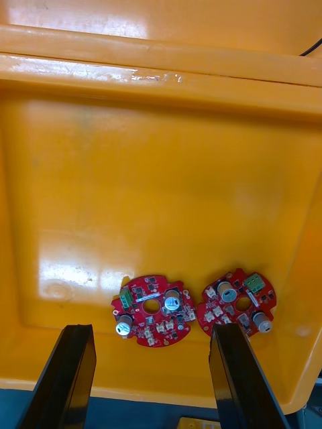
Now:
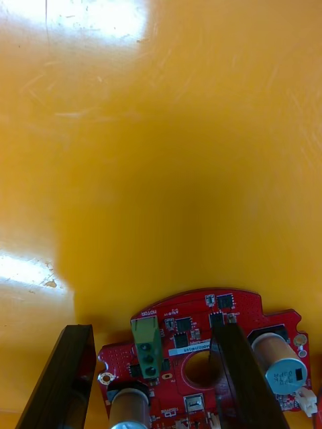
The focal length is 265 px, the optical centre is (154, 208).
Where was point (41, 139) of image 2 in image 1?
[80, 236]
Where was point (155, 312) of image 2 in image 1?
[127, 286]
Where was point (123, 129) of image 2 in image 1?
[103, 230]
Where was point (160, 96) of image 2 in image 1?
[112, 219]
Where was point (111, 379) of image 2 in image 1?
[117, 312]
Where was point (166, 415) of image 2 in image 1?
[140, 325]
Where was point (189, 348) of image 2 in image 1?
[143, 298]
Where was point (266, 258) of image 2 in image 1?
[163, 262]
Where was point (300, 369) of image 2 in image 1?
[176, 300]
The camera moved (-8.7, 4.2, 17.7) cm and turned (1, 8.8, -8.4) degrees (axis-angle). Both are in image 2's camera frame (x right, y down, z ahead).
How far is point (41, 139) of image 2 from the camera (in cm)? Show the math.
Match in image 1: (80, 236)
Lens distortion: small
Without the rotation = (80, 236) rotated by (-1, -8.8, 8.4) degrees = (30, 228)
Parallax in y = 228 − 139 = 89 px
Pixels from centre = 228 − 208 = 20 px
Depth = (focal length × move down − pixels from centre × move ahead) / parallax = (265 × 4.2 − 20 × 17.7) / 89 = (1113 − 354) / 89 = 759 / 89 = 8.5 cm
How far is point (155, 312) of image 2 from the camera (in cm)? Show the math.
Match in image 1: (127, 286)
Lens distortion: small
Without the rotation = (127, 286) rotated by (-1, -8.8, 8.4) degrees = (73, 286)
Parallax in x = 73 − 155 = -82 px
Pixels from centre = 73 − 154 = -81 px
Depth = (focal length × move right − pixels from centre × move ahead) / parallax = (265 × (-8.7) − (-81) × 17.7) / (-82) = (-2305.5 − (-1433.7)) / (-82) = -871.8 / (-82) = 10.6 cm
